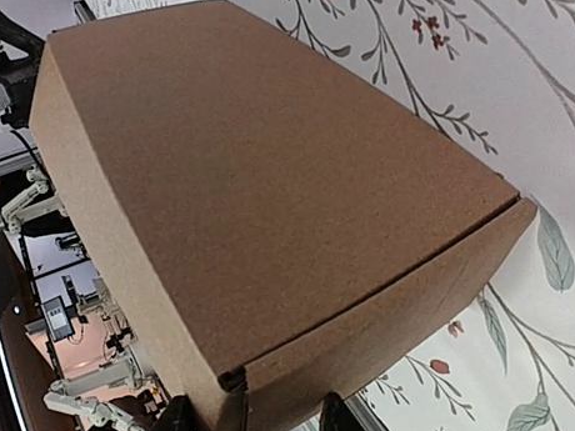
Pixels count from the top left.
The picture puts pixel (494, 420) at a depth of 6 inches.
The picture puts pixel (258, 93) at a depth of 5 inches.
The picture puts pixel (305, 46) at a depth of 6 inches.
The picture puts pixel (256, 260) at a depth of 3 inches.
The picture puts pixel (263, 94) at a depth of 5 inches.
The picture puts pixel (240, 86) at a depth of 5 inches.
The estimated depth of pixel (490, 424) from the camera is 6 inches.
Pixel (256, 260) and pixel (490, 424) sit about 5 inches from each other.
